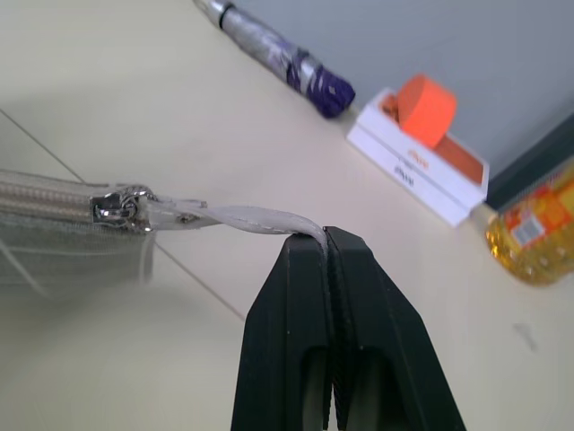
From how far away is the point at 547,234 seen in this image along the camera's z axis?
39.2 cm

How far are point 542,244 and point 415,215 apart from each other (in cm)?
14.2

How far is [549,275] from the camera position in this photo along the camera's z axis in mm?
415

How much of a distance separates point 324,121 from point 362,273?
16.79 inches

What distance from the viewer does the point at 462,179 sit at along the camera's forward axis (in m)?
0.417

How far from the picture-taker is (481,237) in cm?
45.8

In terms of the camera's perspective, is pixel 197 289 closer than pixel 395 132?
Yes

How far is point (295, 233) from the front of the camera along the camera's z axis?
0.295 feet

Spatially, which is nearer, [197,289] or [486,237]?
[197,289]

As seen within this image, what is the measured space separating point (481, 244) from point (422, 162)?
0.133 meters

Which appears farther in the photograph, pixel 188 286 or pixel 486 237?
pixel 486 237

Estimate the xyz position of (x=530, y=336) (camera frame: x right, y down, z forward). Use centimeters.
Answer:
(26.5, 12.9, 37.3)

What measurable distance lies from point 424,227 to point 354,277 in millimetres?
379

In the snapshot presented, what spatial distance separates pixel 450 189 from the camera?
1.401ft

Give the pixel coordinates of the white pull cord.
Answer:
(233, 217)

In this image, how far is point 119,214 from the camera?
104mm

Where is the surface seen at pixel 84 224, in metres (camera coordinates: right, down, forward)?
(-0.059, 0.003, 0.106)

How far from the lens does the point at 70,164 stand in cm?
26.2
